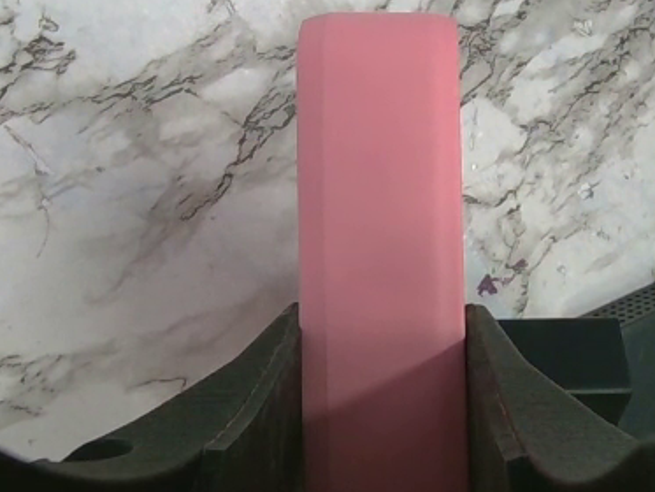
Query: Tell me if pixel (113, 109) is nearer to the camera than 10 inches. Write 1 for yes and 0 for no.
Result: 1
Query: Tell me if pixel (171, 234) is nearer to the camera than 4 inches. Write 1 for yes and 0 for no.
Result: 0
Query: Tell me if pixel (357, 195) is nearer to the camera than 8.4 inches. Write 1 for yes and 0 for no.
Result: 1
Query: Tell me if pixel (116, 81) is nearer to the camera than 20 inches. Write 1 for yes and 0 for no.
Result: 1
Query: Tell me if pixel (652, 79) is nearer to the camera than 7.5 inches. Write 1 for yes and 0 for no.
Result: 0
